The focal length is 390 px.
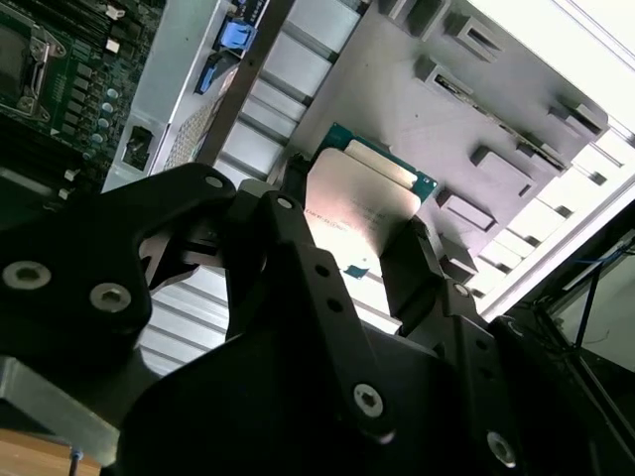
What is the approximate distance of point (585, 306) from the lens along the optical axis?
1160 mm

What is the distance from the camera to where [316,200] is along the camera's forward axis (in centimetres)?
14.4

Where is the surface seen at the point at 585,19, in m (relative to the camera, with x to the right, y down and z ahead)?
(0.197, -0.159, 0.285)

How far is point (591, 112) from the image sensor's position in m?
0.294

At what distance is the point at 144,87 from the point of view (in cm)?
15.5

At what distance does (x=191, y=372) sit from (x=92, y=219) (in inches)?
1.53

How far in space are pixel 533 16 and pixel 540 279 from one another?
255 millimetres

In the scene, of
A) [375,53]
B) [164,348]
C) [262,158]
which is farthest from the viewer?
[164,348]

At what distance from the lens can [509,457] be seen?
66mm

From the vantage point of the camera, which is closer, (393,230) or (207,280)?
(393,230)

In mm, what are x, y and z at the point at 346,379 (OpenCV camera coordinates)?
(5, 23, 64)

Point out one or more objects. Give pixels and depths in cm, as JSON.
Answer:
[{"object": "cpu", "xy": [366, 193], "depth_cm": 14.6}]

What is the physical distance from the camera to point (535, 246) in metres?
0.395

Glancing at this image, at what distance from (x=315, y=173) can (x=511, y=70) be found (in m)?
0.243

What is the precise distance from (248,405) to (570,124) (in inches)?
13.14

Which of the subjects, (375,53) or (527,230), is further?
(527,230)

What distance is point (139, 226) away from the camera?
3.25 inches

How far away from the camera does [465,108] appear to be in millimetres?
316
